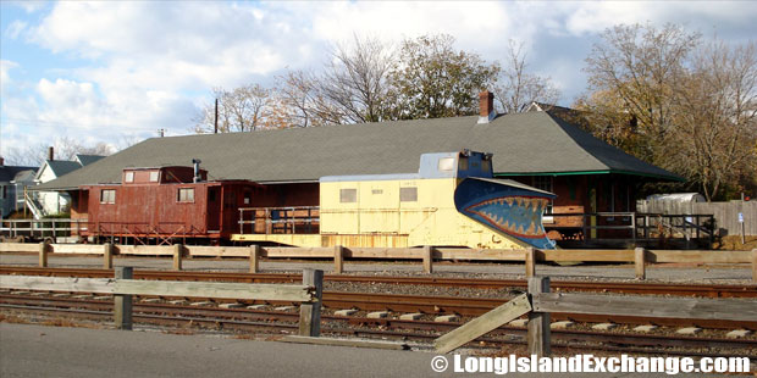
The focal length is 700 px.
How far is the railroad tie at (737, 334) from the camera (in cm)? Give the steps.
Endpoints: (725, 335), (752, 332)
Real size ≈ 38.8 cm
Size in the image = √((752 - 725)² + (335 - 332)²) = 27 px
Distance from the camera = focal length × real size / size in the image = 700 × 38.8 / 27 = 1005.9 cm
